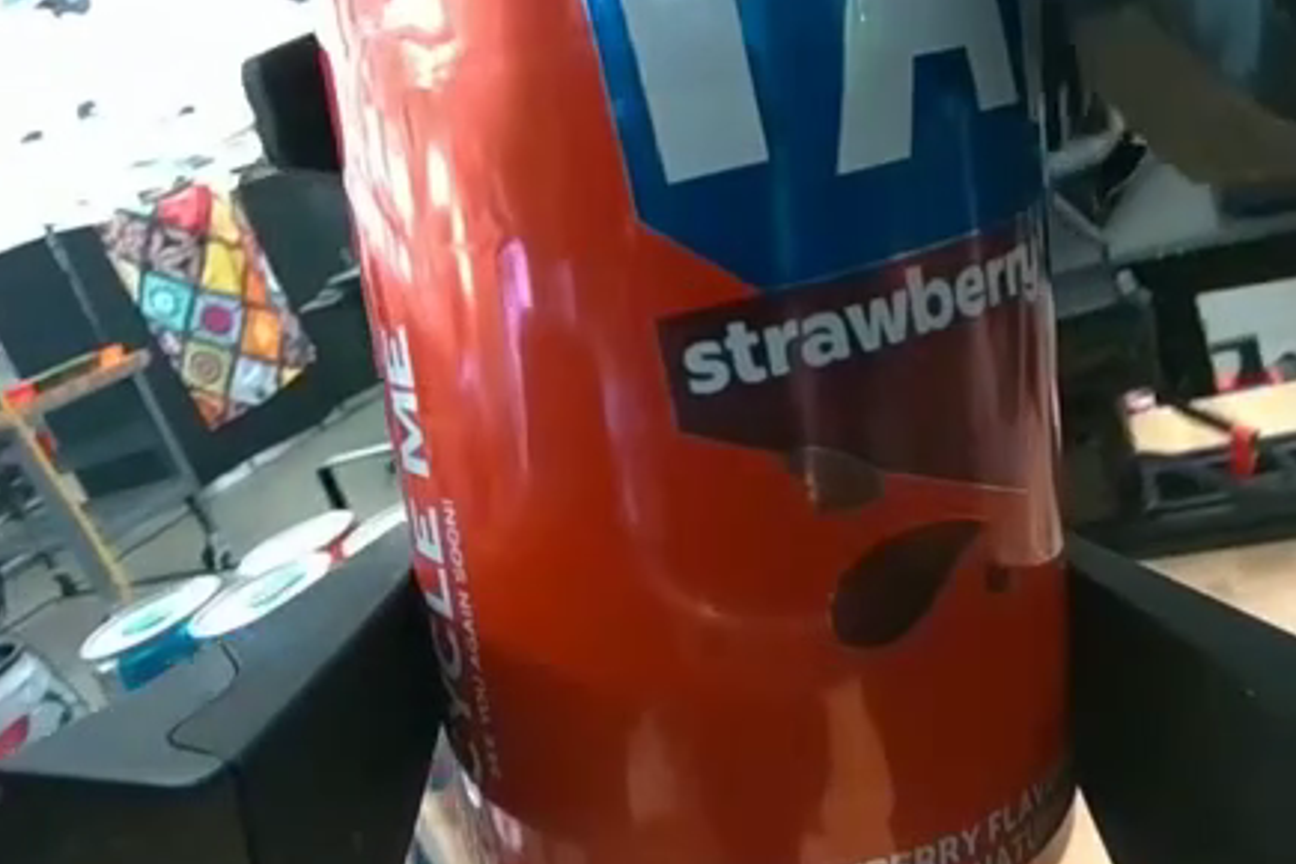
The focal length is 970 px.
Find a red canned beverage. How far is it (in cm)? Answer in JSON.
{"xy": [683, 58], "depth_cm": 6.8}
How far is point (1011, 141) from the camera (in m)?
0.076
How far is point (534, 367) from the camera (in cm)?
7.4
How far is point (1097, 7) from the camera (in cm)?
6.5
